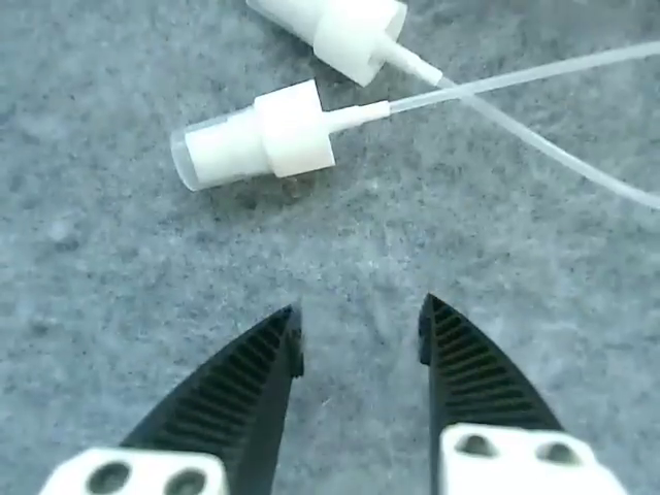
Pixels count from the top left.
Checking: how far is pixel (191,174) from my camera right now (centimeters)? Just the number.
12.5
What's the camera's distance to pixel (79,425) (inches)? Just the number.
5.1
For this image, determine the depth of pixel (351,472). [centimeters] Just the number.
12.8
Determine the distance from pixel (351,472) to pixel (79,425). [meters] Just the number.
0.076
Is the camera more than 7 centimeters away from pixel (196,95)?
Yes
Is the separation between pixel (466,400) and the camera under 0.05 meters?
No
